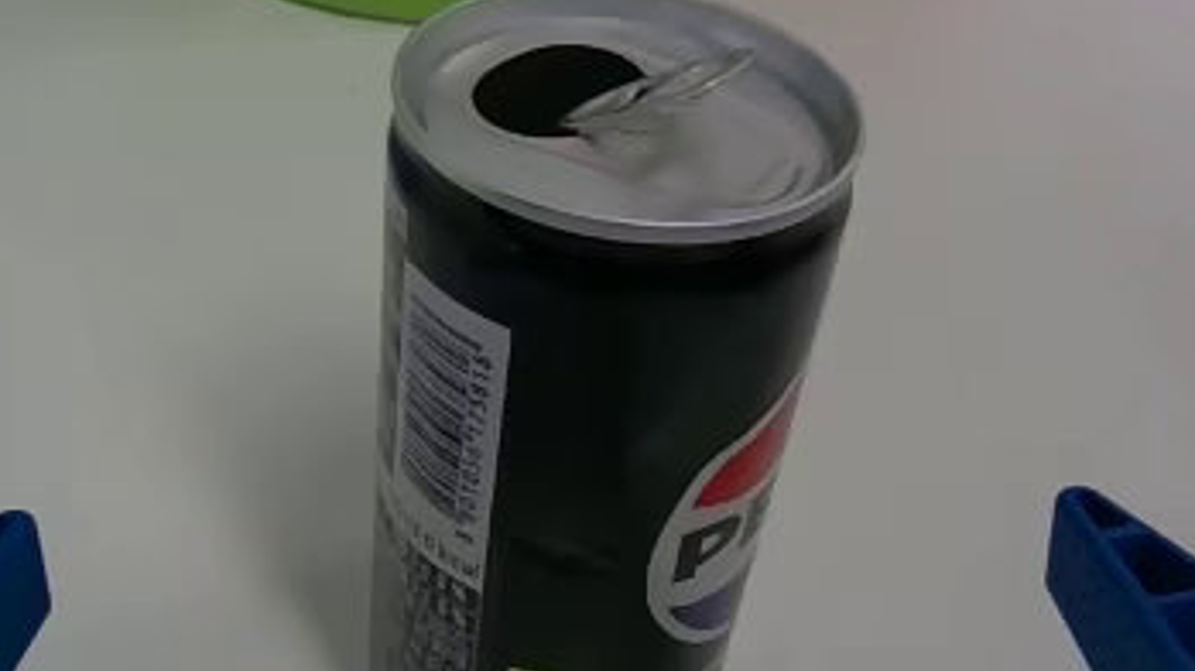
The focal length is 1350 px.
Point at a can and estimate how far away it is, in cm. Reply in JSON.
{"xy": [607, 279], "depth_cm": 13.3}
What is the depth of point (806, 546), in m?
0.232
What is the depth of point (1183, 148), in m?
0.360
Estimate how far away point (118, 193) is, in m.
0.297
